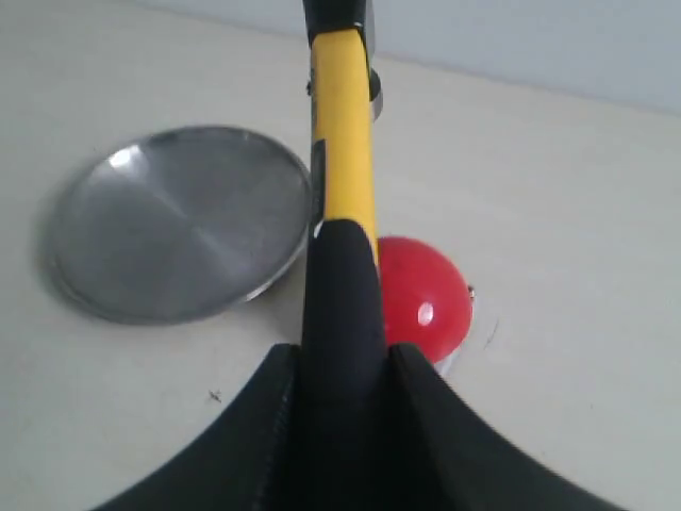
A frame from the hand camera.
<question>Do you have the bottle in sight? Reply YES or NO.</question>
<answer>NO</answer>
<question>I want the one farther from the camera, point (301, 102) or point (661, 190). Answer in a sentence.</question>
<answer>Of point (301, 102) and point (661, 190), the more remote from the camera is point (301, 102).</answer>
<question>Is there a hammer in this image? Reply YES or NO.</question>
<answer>YES</answer>
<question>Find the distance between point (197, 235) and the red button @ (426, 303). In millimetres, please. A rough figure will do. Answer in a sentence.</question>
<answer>In the real scene, point (197, 235) and the red button @ (426, 303) are separated by 215 mm, point to point.</answer>
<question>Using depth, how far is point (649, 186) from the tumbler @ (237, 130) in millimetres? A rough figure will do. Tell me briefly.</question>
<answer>I can't find the tumbler in this picture.</answer>
